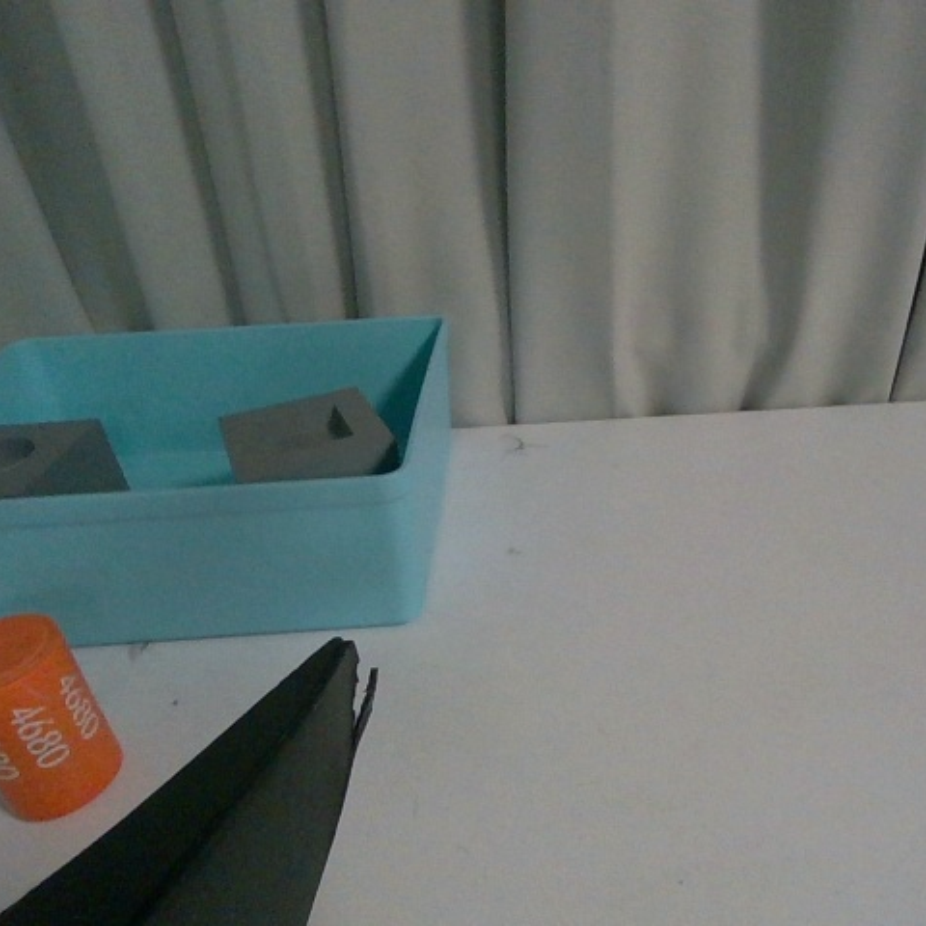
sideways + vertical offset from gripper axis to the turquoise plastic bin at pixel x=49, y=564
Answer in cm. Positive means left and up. [27.8, -16.6]
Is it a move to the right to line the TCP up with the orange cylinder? No.
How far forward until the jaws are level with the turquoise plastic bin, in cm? 23.6
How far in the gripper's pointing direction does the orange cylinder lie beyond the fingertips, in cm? 13.8
